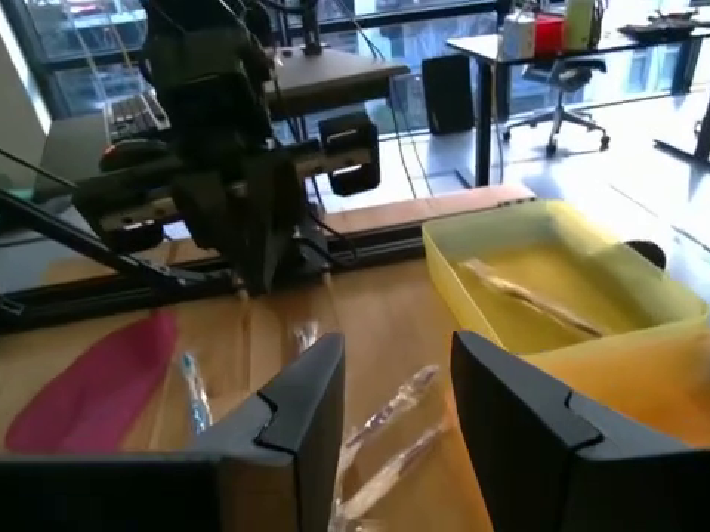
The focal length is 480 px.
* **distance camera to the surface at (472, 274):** 58.3 cm
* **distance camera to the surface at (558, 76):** 303.7 cm
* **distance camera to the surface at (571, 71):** 301.0 cm
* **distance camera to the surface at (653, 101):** 359.5 cm
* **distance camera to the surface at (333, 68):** 106.8 cm
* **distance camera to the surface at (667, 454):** 4.2 cm
